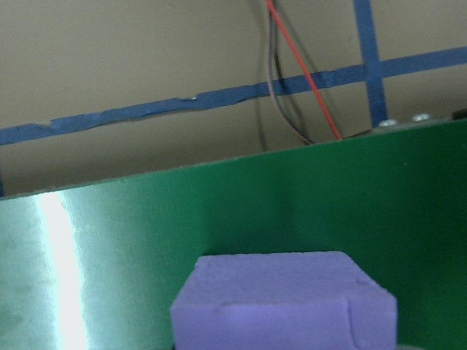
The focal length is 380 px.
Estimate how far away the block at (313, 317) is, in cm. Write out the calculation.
True size ≈ 6.7 cm
Edges: (171, 317), (397, 317)
Size in the image = 397 − 171 = 226 px
Distance from the camera = focal length × true size / size in the image = 380 × 6.7 / 226 = 11.3 cm
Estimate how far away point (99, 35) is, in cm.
22.7
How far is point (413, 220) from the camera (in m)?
0.163
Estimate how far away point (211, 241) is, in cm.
16.6
